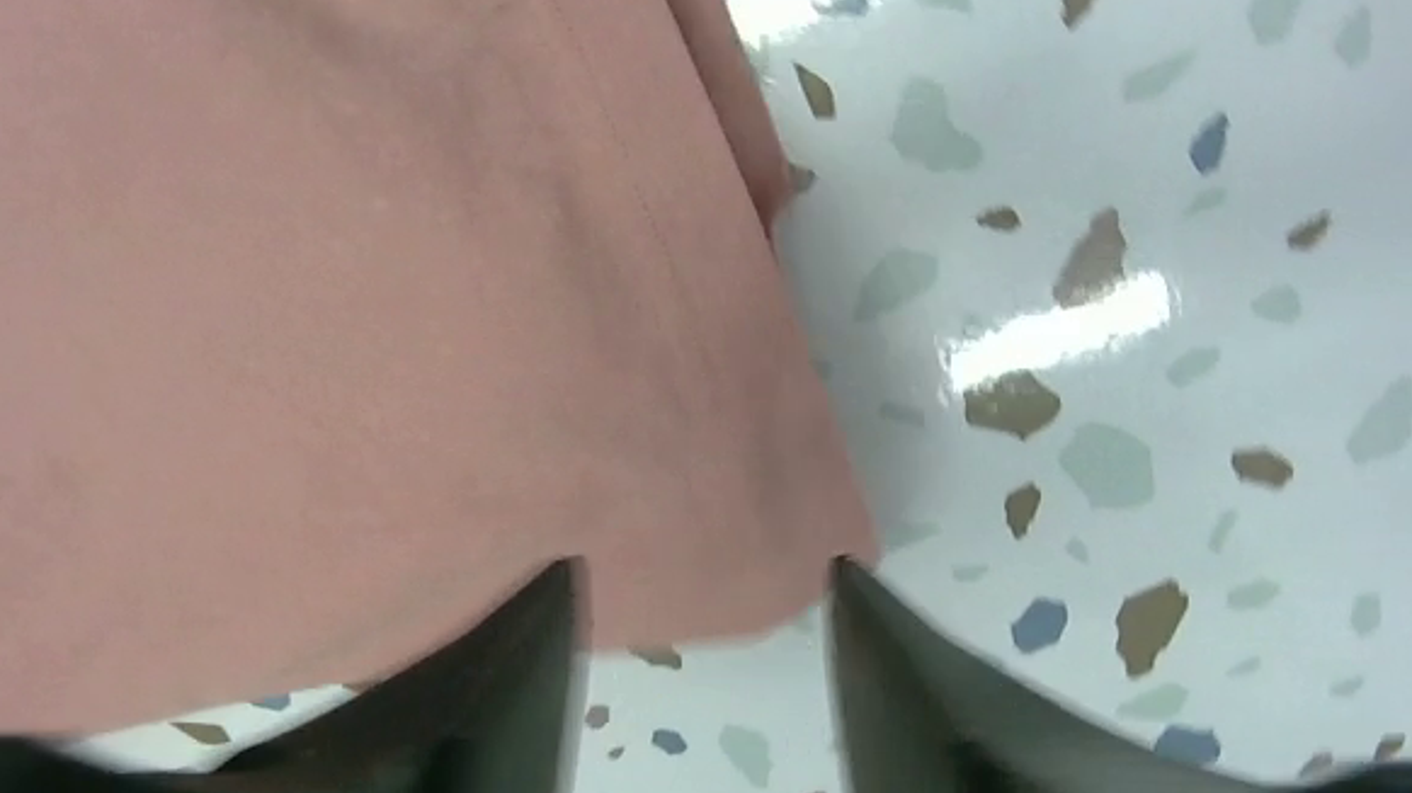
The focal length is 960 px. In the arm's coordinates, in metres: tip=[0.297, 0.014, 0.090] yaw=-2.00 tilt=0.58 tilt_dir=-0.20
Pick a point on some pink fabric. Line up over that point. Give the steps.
Pink fabric: at (348, 287)
Going straight down, the gripper lands at: (757, 437)
Gap right in the image ≈ -0.098 m
Gap up in the image ≈ 0.034 m
Image right, in the arm's axes = (cos(yaw), sin(yaw)) = (cos(-2.00), sin(-2.00)) = (-0.416, -0.909)
Image up, in the arm's axes = (-sin(yaw), cos(yaw)) = (0.909, -0.416)
Move = gap right · image right + gap up · image up = -0.098 · (-0.416, -0.909) + 0.034 · (0.909, -0.416) = (0.072, 0.075) m
Target = tip + move = (0.297, 0.014) + (0.072, 0.075) = (0.369, 0.089) m
Length of the move = √(0.072² + 0.075²) = 0.104 m
Already lined up (within 0.02 m)? 0.104 ≥ 0.02, so no
